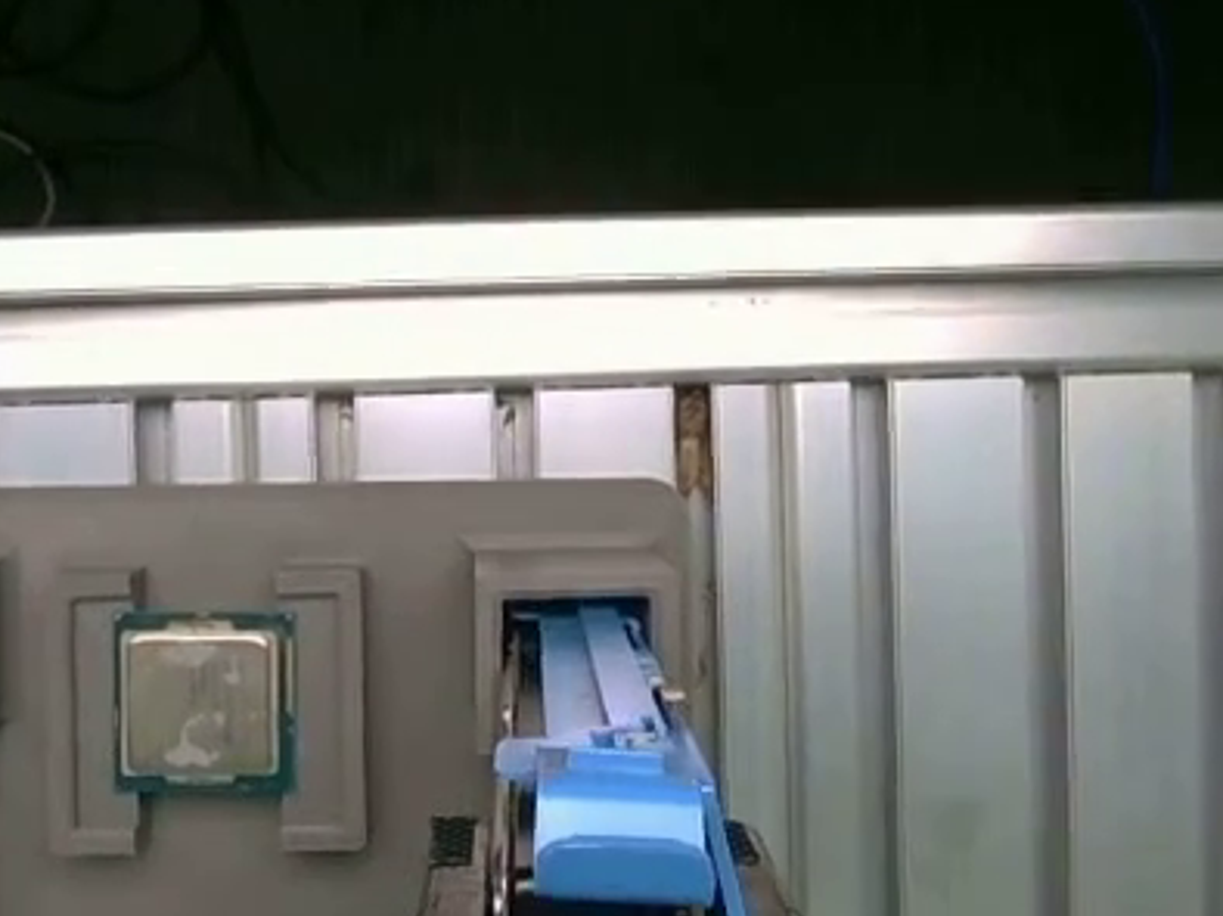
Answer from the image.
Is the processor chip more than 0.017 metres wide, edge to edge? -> Yes.
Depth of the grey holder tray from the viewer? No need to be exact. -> 0.26 metres.
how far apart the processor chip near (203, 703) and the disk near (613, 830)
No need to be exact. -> 0.15 metres.
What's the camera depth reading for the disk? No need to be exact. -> 0.13 metres.
